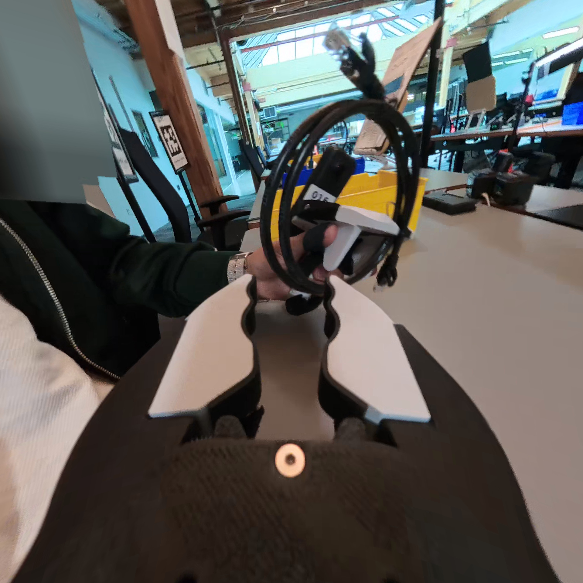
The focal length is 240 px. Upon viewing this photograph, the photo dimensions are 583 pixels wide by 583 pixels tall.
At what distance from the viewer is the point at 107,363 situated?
280 millimetres

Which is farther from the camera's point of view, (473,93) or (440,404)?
(473,93)

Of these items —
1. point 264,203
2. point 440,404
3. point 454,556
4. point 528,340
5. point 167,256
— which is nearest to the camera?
point 454,556

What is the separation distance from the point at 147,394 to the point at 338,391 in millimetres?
53

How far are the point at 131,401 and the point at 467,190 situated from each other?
2.707 feet

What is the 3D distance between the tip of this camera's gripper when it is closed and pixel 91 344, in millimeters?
263

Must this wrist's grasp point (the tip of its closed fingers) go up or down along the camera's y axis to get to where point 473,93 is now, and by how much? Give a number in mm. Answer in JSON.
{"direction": "up", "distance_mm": 1698}

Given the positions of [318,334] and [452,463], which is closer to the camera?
[452,463]

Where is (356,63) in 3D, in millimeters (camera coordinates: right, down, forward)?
(32, -110, 119)

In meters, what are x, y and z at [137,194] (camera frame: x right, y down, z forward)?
(-2.482, -1.570, 3.947)

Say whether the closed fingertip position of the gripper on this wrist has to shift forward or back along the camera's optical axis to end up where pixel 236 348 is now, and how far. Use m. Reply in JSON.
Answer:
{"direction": "back", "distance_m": 0.064}

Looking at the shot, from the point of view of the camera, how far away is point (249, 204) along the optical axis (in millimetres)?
4730

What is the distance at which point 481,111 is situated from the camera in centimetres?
209.6

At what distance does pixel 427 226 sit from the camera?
20.02 inches

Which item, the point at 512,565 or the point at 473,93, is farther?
the point at 473,93

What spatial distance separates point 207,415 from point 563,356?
0.297 m

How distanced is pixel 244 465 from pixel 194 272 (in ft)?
1.028

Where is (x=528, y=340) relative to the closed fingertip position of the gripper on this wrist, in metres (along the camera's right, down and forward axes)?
(0.224, 0.053, 0.085)

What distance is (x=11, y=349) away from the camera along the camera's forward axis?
19.6 centimetres

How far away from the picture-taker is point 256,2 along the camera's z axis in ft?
13.706

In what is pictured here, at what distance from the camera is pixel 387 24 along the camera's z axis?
482.7cm

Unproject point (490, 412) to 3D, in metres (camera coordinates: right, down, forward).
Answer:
(0.149, 0.091, 0.183)

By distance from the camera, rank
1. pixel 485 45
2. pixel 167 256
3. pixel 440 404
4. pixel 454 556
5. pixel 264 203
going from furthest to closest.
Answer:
pixel 485 45
pixel 167 256
pixel 264 203
pixel 440 404
pixel 454 556

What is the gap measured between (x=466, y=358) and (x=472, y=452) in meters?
0.210

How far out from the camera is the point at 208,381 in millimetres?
71

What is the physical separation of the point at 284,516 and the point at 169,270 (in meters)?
0.347

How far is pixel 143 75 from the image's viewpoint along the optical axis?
4.751m
